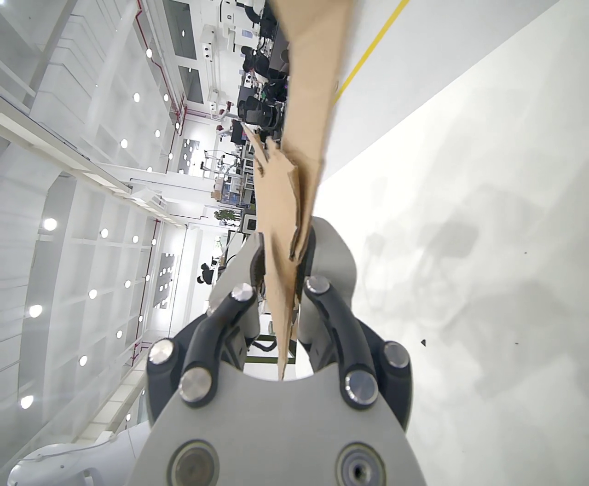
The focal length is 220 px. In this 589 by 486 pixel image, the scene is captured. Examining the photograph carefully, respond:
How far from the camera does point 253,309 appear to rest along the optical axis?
0.08m

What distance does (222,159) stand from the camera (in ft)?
19.26

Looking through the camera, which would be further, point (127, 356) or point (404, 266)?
point (127, 356)

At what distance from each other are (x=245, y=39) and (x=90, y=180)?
177.93 inches

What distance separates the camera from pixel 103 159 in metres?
4.28

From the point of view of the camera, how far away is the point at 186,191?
4.75m

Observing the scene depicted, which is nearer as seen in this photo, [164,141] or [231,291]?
[231,291]

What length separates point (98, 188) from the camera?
14.192 feet

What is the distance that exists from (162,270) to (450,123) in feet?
24.90

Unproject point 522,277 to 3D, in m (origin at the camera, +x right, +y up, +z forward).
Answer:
(0.208, -0.041, 0.175)

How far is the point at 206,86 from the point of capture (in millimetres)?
6293

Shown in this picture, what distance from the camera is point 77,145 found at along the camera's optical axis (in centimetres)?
358.9

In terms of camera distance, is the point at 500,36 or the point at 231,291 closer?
the point at 231,291

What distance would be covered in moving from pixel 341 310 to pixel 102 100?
5.63 meters

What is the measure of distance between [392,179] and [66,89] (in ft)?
16.90

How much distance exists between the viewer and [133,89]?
15.656 ft

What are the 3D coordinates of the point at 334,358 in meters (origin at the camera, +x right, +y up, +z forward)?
(0.015, -0.040, 0.067)

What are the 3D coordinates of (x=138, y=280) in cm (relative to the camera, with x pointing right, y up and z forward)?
(-417.3, -136.1, 604.6)

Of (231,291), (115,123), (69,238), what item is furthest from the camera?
(115,123)

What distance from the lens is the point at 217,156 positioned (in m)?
6.06

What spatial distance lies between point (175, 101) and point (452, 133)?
26.044 ft

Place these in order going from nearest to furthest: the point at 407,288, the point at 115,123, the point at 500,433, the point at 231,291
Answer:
the point at 231,291, the point at 500,433, the point at 407,288, the point at 115,123

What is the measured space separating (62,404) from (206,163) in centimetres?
598.0
